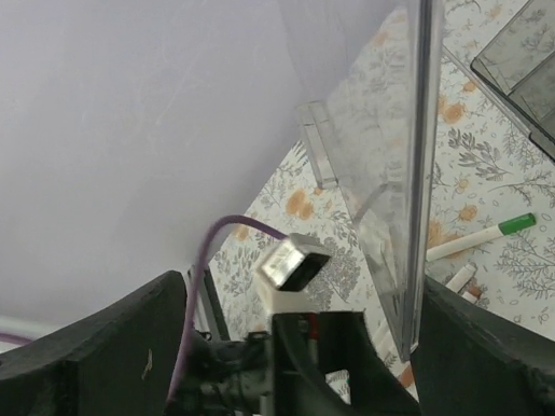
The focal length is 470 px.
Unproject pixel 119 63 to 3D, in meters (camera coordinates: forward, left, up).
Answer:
(0.742, 0.247, 0.226)

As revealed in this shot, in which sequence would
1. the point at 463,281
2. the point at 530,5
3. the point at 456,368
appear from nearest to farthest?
the point at 456,368 → the point at 463,281 → the point at 530,5

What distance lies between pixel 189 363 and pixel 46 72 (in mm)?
559

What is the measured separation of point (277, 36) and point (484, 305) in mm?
561

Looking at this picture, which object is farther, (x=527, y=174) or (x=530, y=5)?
(x=530, y=5)

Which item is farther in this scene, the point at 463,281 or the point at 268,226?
the point at 268,226

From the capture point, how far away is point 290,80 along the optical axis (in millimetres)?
836

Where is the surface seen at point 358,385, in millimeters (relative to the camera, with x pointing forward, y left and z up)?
(372, -66, -144)

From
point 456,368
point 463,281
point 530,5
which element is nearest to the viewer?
point 456,368

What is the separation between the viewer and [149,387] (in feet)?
0.366

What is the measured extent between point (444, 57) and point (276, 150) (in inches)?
14.47

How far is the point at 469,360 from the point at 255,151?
0.812 meters

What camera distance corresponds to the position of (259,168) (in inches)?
35.56

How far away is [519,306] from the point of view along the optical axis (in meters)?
0.402

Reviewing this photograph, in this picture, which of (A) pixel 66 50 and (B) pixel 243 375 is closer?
(B) pixel 243 375

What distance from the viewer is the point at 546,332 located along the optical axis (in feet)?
1.231

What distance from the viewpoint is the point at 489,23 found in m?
0.578

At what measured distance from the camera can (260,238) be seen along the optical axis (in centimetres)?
80.2

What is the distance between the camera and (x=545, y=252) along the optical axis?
15.86 inches

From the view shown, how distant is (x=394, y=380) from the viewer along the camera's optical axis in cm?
36.0

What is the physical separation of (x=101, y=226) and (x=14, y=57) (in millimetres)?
312

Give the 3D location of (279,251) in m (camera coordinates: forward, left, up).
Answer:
(0.356, -0.002, -0.034)

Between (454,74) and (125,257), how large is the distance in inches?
26.24
